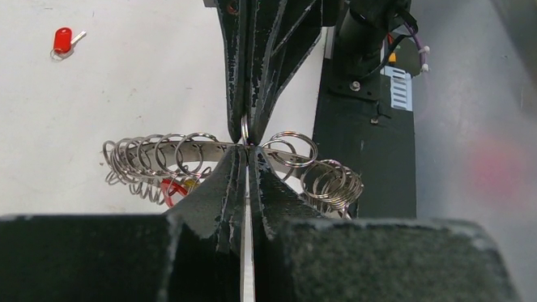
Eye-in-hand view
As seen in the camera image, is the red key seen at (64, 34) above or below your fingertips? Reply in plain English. In the camera image, the red key seen at (64, 34) is above the fingertips.
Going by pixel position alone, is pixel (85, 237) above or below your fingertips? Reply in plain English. Pixel (85, 237) appears below the fingertips in the frame.
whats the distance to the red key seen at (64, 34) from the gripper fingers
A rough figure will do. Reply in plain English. Around 434 mm to the red key seen at (64, 34).
